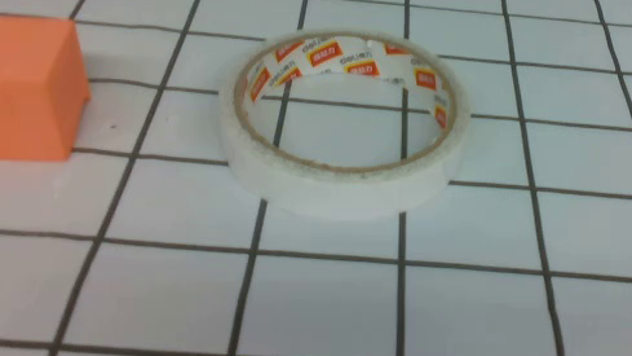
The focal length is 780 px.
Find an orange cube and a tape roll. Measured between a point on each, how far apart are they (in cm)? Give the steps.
Orange cube: pixel (44, 86), depth ≈ 25.4 cm
Tape roll: pixel (305, 187), depth ≈ 26.5 cm
Offset across the image ≈ 8.9 cm
Depth offset = 26.5 − 25.4 = 1.1 cm
Total distance = √(offset across the image² + depth offset²) = √(8.9² + 1.1²) = 9.0 cm
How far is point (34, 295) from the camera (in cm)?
23.7
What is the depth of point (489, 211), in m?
0.286
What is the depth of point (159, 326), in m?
0.234
